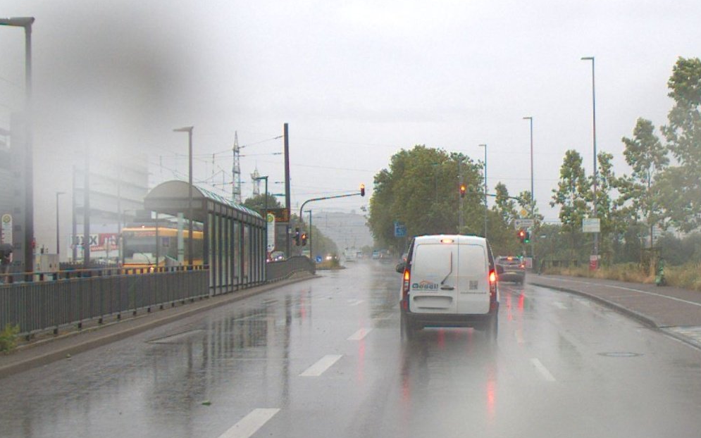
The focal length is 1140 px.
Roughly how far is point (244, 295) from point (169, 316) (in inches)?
512

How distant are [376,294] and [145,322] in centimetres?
570

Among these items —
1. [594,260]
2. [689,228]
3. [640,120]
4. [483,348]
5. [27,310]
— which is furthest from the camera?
[594,260]

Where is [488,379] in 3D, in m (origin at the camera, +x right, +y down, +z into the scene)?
(2.33, 2.58, 19.07)

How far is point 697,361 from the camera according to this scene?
16.2 meters

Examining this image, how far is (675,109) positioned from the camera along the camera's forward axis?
4236 centimetres

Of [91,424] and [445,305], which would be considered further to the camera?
[445,305]

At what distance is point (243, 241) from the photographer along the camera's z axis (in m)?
42.2

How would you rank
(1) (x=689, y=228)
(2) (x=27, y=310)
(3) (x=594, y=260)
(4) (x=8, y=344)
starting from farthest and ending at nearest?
(3) (x=594, y=260) > (1) (x=689, y=228) > (2) (x=27, y=310) > (4) (x=8, y=344)

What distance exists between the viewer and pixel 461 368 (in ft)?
62.5

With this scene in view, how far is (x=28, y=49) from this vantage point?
17579 mm

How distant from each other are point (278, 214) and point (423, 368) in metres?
47.3

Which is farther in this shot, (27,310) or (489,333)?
(489,333)

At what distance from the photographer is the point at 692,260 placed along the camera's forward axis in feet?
170

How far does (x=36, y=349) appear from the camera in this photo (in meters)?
16.6

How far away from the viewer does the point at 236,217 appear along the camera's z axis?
39.7 m

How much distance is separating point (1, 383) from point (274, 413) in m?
4.32

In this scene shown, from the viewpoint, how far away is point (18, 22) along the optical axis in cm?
1766

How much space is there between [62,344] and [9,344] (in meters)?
1.86

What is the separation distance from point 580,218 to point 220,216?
36821 millimetres

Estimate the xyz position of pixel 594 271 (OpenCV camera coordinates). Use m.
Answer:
(13.78, 2.82, 63.44)

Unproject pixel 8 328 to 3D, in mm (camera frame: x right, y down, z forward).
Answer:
(-4579, 1415, 15870)

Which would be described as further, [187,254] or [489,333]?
[187,254]
